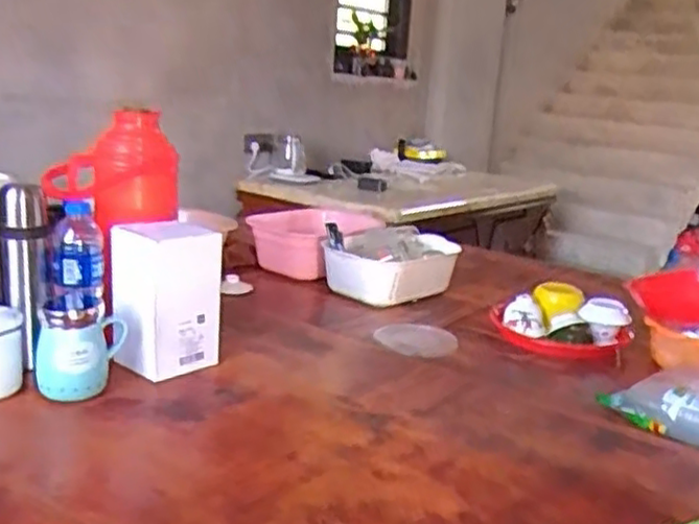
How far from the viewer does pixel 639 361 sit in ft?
4.145

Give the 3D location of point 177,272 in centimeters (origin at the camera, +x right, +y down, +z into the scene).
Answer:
(-23.8, 1.5, 101.6)

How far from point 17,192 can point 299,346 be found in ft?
1.588

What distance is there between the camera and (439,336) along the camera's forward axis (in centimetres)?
128.3

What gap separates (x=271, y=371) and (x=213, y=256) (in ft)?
0.657

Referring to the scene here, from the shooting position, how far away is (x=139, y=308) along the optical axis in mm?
1037

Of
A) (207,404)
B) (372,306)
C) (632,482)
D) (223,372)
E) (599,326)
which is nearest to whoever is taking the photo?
(632,482)

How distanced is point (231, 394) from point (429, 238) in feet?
2.481

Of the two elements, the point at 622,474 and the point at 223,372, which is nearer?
the point at 622,474

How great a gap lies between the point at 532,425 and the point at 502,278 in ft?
3.107

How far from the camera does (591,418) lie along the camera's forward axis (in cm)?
98.2

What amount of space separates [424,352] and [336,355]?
167 millimetres

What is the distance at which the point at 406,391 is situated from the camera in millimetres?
991

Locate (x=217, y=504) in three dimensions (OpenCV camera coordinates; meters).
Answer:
(-0.131, 0.243, 0.734)

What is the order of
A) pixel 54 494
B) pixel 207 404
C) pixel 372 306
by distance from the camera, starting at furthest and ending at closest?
1. pixel 372 306
2. pixel 207 404
3. pixel 54 494

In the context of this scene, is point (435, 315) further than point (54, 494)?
Yes

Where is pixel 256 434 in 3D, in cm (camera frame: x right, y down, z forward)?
(-11.0, 20.6, 87.2)

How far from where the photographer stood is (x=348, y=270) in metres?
1.509

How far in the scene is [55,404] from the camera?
0.943m

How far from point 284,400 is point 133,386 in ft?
0.677

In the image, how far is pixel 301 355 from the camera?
1157mm

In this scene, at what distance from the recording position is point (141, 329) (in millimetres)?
1054
